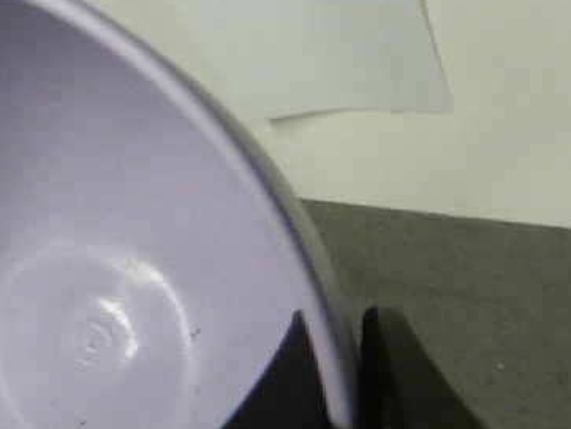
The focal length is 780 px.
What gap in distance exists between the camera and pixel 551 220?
633 mm

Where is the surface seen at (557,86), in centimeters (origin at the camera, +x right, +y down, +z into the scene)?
(19.2, -9.1, 53.7)

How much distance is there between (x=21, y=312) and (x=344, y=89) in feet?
1.66

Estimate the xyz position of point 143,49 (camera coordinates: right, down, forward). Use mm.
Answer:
(-19, -23, 108)

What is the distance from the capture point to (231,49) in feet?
2.17

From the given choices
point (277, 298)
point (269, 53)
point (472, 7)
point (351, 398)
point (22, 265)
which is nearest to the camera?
point (351, 398)

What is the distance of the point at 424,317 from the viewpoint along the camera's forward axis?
618mm

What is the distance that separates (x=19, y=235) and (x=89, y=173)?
24 mm

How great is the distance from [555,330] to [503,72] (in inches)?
7.55

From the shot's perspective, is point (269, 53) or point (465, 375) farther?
point (269, 53)

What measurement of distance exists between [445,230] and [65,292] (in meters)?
0.56

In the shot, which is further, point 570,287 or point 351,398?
point 570,287

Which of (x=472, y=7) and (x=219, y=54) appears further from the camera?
(x=219, y=54)

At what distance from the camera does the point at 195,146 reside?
13.1 centimetres

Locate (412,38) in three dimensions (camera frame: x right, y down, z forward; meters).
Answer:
(0.094, -0.131, 0.571)

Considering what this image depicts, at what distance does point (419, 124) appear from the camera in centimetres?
63.7

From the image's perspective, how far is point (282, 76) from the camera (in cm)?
66.4

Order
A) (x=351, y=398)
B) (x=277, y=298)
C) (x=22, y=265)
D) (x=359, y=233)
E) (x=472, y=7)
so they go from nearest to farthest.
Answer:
1. (x=351, y=398)
2. (x=277, y=298)
3. (x=22, y=265)
4. (x=472, y=7)
5. (x=359, y=233)

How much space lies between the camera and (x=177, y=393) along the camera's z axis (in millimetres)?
153

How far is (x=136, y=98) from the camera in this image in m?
0.13

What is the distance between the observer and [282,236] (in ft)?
0.34

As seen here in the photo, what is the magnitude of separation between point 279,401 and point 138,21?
68.8 centimetres

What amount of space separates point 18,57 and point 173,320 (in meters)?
0.06
